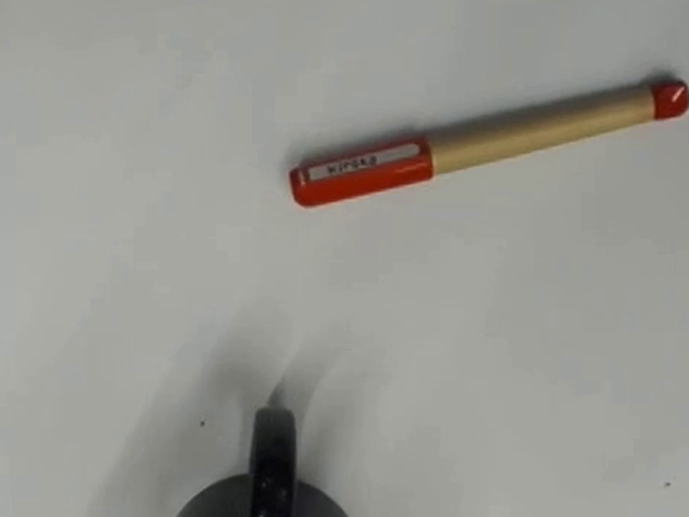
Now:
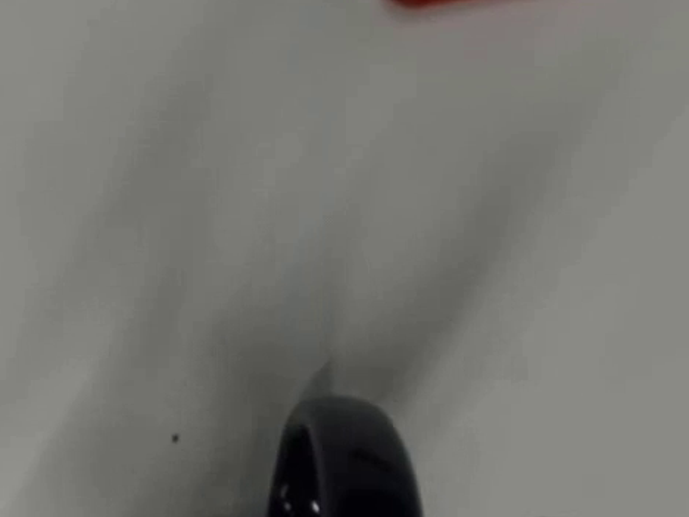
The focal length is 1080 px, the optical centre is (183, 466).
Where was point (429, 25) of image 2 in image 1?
[318, 215]
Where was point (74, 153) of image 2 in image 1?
[139, 286]
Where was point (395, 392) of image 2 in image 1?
[315, 401]
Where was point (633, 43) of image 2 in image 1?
[426, 219]
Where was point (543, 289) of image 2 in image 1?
[390, 345]
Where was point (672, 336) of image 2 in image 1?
[461, 367]
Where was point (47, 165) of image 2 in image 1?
[125, 292]
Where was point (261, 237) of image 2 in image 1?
[238, 324]
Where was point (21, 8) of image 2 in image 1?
[108, 216]
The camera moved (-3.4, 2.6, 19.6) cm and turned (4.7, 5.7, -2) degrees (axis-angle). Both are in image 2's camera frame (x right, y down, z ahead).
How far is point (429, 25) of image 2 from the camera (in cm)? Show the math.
Same point in image 1: (318, 215)
Lens distortion: small
Corrected for the turn = (318, 215) rotated by (-4.7, -5.7, 2) degrees = (216, 311)
Parallax in y = 311 - 25 = 286 px
Pixels from centre = 311 - 466 = -155 px
Depth = (focal length * move down - pixels from centre * move ahead) / parallax = (1080 * 2.6 - (-155) * 19.6) / 286 = (2808 - (-3038)) / 286 = 5846 / 286 = 20.4 cm
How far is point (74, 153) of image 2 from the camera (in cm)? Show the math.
Same point in image 1: (139, 286)
Lens distortion: small
Corrected for the turn = (139, 286) rotated by (-4.7, -5.7, 2) degrees = (36, 372)
Parallax in y = 372 - 153 = 219 px
Pixels from centre = 372 - 466 = -94 px
Depth = (focal length * move down - pixels from centre * move ahead) / parallax = (1080 * 2.6 - (-94) * 19.6) / 219 = (2808 - (-1842.4)) / 219 = 4650.4 / 219 = 21.2 cm
